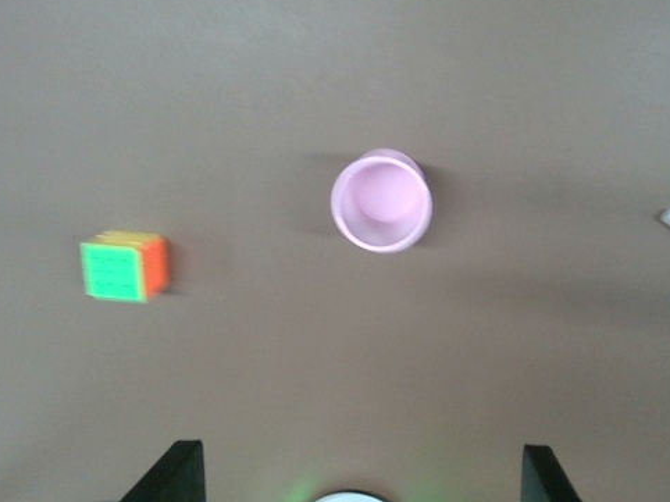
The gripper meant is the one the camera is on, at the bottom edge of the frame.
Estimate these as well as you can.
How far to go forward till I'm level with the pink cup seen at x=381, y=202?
437mm
